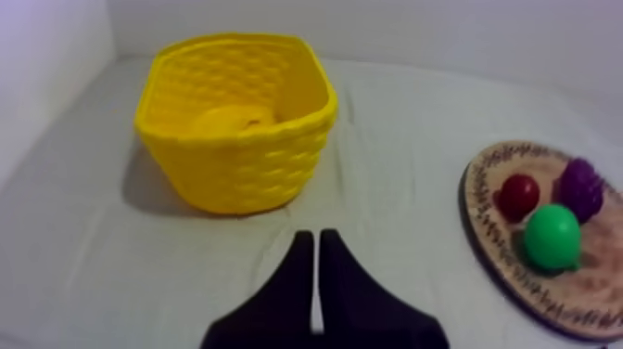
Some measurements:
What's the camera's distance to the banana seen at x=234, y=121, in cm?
50.1
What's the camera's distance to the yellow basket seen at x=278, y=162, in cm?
33.8
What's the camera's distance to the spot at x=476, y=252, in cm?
35.0
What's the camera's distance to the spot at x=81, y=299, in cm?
29.0
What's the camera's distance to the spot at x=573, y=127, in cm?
56.7
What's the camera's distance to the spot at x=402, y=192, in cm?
42.3
